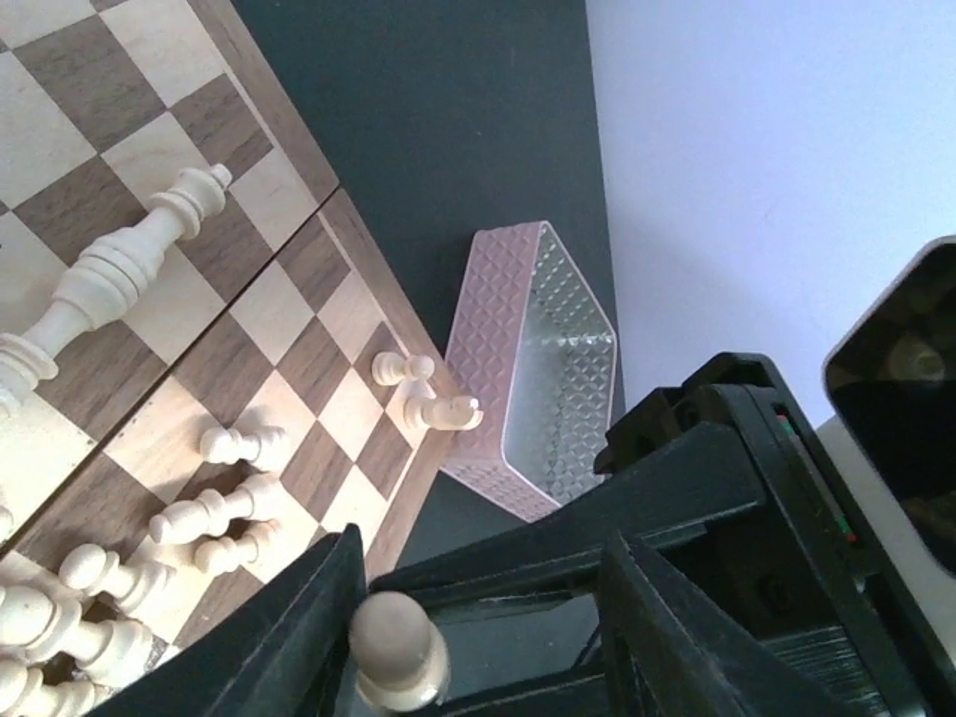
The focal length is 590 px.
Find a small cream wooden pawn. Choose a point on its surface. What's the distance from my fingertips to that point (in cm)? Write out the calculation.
Where the fingertips would meet: pixel (484, 564), depth ~ 9.6 cm
Small cream wooden pawn: pixel (91, 568), depth ~ 15.2 cm
Ahead = object depth - fingertip depth = 15.2 - 9.6 = 5.6 cm
Right of the fingertips ~ -10.3 cm
Down from the fingertips ~ 2.1 cm
Distance = sqrt(ahead**2 + right**2 + down**2) = sqrt(5.6**2 + (-10.3)**2 + 2.1**2) = 11.9 cm
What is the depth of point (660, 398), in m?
0.154
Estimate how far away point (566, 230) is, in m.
0.563
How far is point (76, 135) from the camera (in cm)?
16.4
